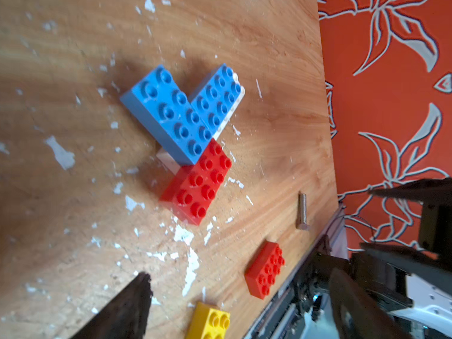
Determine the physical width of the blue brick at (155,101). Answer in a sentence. In reality, the blue brick at (155,101) is 0.034 m wide.
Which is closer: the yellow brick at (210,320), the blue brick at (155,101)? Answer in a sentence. Of the yellow brick at (210,320) and the blue brick at (155,101), nearest the camera position is the blue brick.
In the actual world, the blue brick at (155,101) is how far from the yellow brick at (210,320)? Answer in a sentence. The distance from the blue brick at (155,101) to the yellow brick at (210,320) is 0.178 m.
